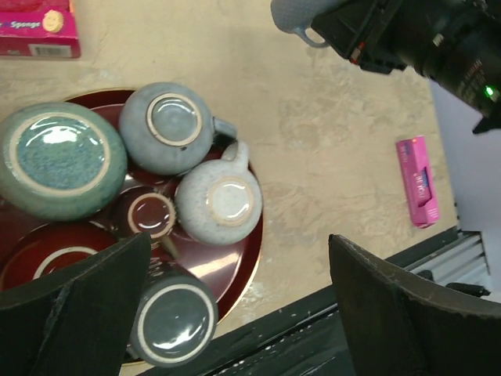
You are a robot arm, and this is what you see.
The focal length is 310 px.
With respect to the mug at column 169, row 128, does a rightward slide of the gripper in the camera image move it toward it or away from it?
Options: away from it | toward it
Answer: away from it
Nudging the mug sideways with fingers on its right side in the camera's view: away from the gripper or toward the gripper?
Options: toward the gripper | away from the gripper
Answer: away from the gripper
